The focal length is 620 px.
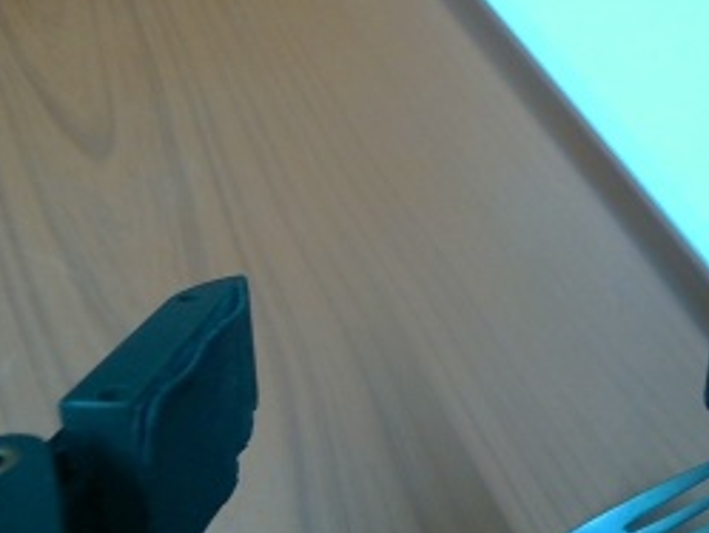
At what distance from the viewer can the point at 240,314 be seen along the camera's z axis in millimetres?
90

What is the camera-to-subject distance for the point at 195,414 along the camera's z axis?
7.7 centimetres

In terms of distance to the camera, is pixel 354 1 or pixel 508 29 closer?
pixel 508 29

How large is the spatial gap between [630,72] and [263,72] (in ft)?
0.459

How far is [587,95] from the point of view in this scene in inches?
8.75

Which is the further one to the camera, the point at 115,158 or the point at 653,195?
the point at 115,158

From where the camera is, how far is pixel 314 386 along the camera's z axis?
0.590ft

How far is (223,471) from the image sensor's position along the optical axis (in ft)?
0.278

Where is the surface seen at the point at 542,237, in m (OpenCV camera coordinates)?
(0.060, -0.009, 0.193)

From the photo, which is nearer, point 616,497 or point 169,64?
point 616,497

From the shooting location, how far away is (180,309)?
0.289 feet

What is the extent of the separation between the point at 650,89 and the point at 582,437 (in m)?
0.136

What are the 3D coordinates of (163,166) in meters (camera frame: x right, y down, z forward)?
(-0.065, -0.035, 0.225)

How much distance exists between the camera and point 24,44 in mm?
262

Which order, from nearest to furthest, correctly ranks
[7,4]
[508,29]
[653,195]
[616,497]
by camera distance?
[616,497], [653,195], [508,29], [7,4]

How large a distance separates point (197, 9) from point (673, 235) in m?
0.204

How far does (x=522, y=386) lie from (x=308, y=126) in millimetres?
119

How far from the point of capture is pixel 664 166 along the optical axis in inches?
8.01

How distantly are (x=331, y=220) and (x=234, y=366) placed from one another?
0.122 m

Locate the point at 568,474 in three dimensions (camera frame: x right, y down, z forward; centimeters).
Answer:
(5.7, 5.5, 15.8)

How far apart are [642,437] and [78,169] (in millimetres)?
203

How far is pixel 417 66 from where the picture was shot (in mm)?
234

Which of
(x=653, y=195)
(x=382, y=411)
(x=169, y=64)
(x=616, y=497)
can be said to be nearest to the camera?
(x=616, y=497)
